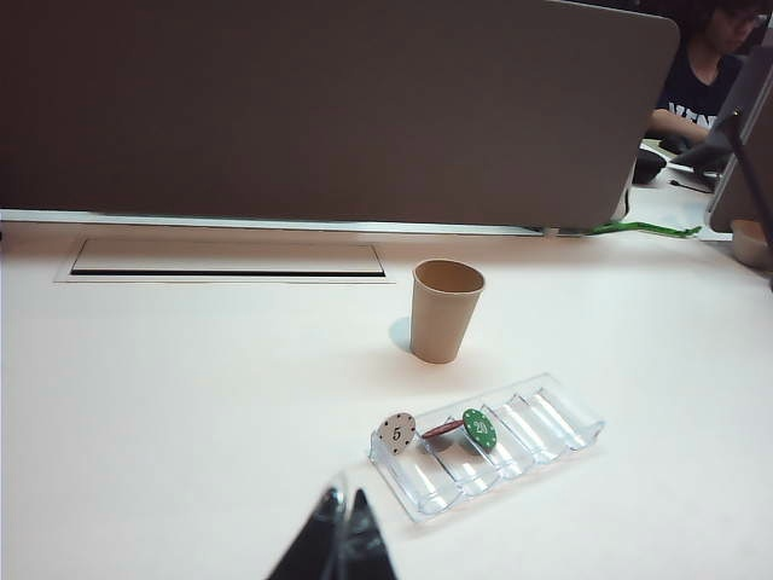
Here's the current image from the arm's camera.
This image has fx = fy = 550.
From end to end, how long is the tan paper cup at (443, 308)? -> Roughly 10.9 cm at its longest.
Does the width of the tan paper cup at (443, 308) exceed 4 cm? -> Yes
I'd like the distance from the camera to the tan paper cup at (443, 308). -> Somewhere near 53.5 cm.
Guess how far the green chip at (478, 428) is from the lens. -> Approximately 48.0 cm.
